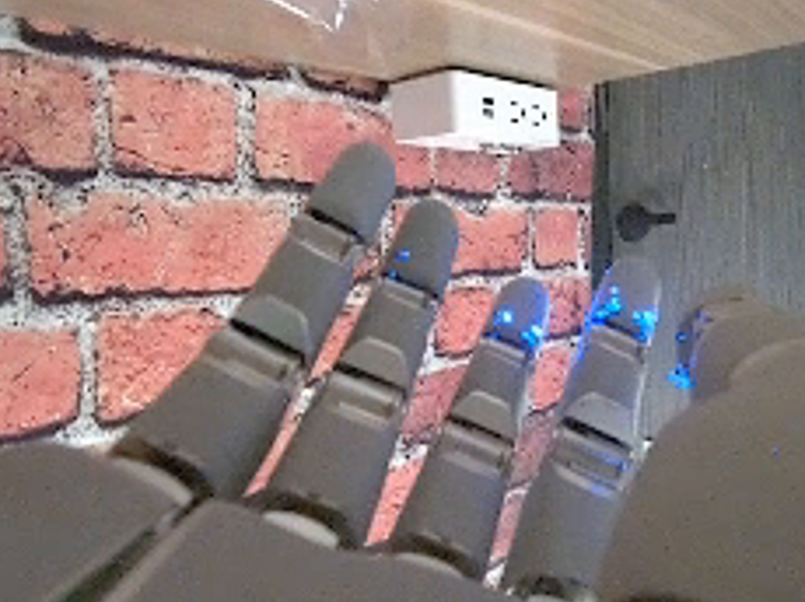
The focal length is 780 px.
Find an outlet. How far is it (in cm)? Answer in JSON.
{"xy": [460, 106], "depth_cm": 58.9}
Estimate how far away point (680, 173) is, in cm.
191.6
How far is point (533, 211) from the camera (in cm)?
80.8
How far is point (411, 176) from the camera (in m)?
0.672
